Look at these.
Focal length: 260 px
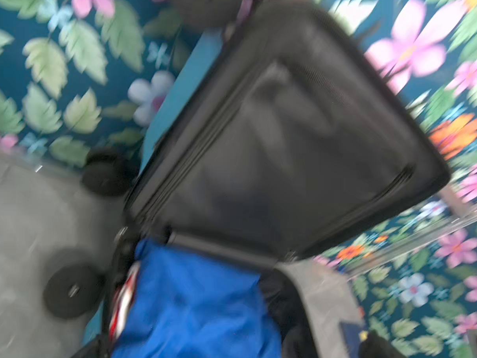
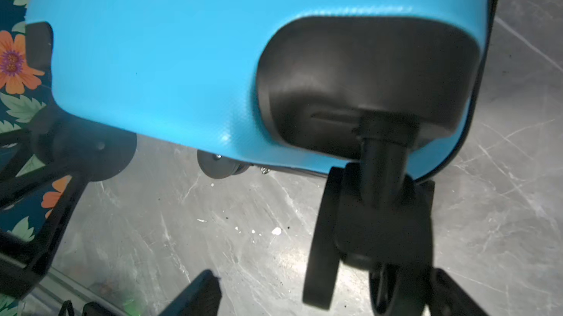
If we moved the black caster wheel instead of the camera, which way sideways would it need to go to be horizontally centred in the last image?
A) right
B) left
B
